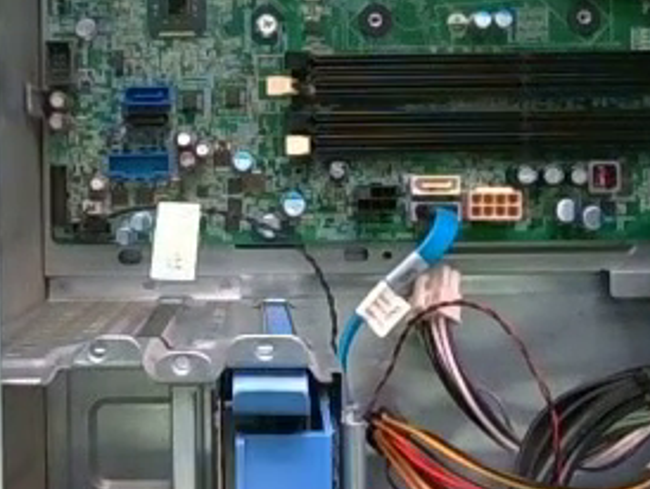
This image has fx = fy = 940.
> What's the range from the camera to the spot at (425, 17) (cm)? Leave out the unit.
34.3
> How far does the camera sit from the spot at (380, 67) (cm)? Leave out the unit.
33.7
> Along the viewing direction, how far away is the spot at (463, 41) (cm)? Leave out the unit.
34.4
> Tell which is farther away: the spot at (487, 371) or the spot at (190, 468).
spot at (487, 371)
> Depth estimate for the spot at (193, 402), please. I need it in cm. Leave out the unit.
20.6
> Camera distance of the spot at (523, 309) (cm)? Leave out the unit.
36.3
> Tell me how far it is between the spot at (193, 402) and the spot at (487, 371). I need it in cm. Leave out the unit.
18.0
